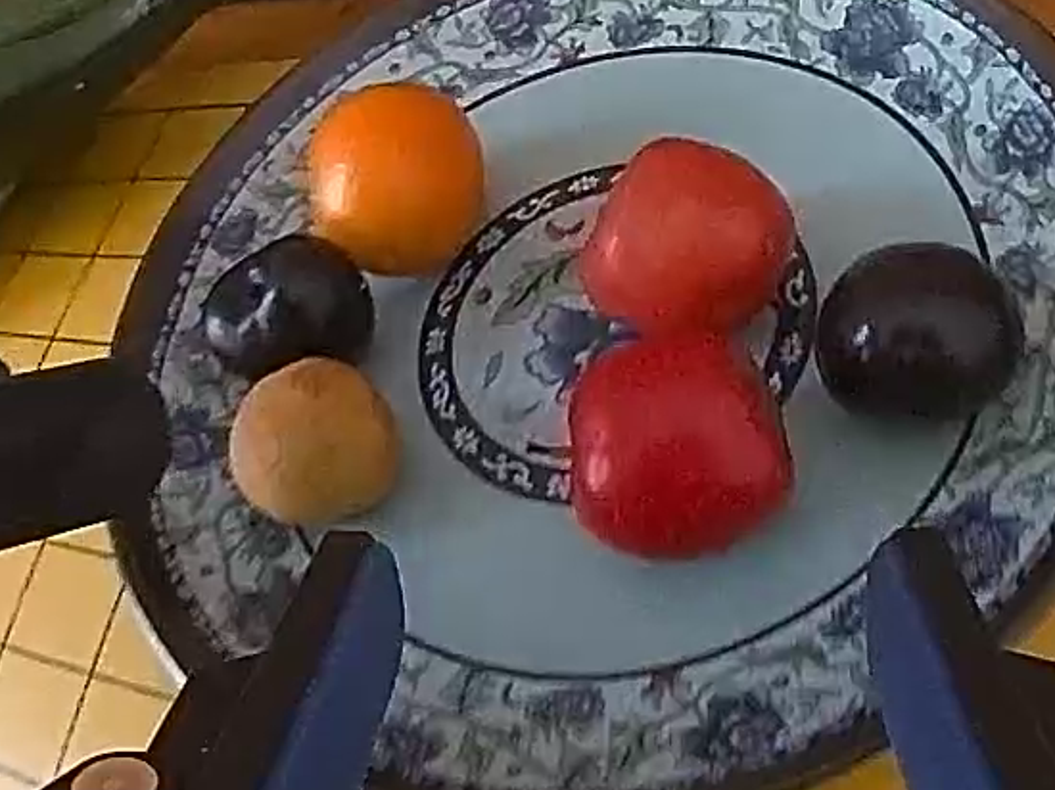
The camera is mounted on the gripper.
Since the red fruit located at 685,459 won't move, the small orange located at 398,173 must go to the right in the image to meet it.
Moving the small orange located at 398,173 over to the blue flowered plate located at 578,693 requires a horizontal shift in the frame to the right.
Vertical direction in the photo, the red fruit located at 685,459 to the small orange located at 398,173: up.
